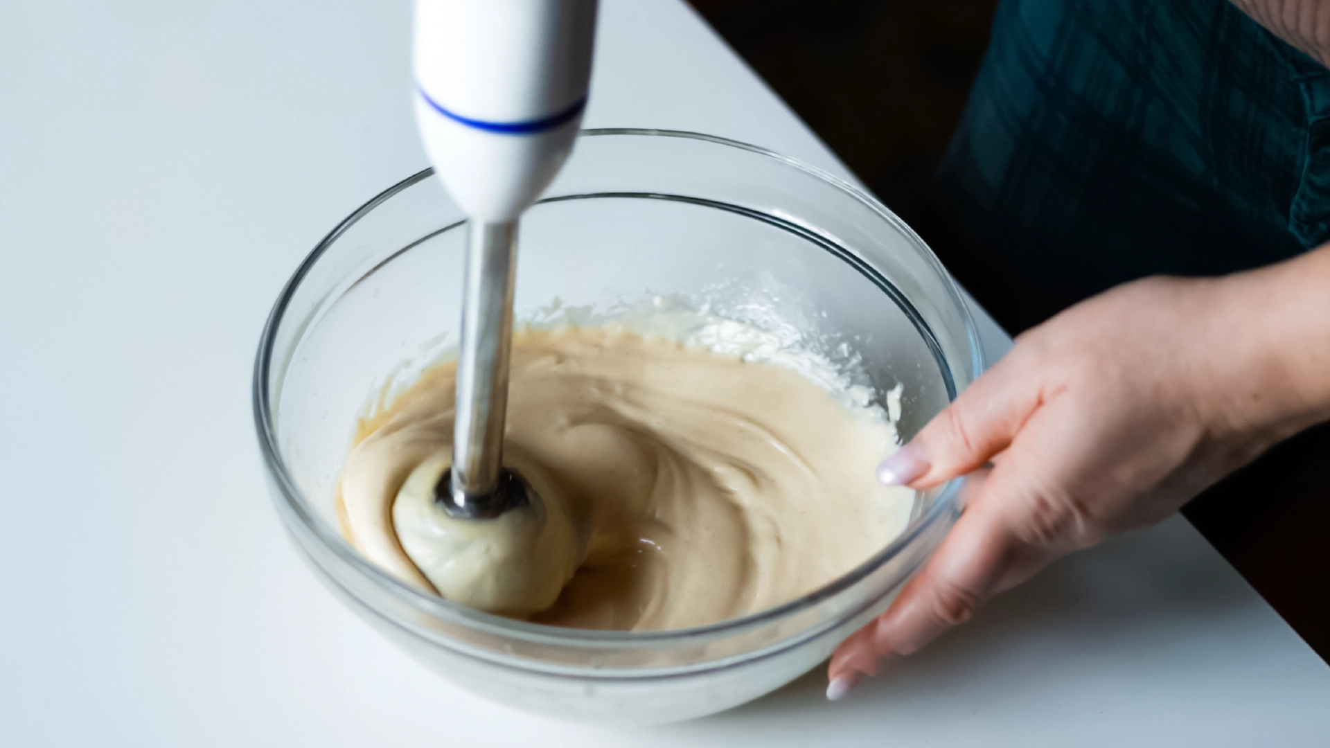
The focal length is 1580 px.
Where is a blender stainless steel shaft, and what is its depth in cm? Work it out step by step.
Location: (483, 365)
Opposite edges: (475, 511), (494, 224)
Apparent size = √((494 − 475)² + (511 − 224)²) = 288 px
Physical size ≈ 8.1 cm
Distance from the camera = focal length × physical size / apparent size = 1580 × 8.1 / 288 = 44.4 cm
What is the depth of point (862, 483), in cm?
54.3
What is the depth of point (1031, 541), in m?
0.487
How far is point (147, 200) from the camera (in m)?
0.616
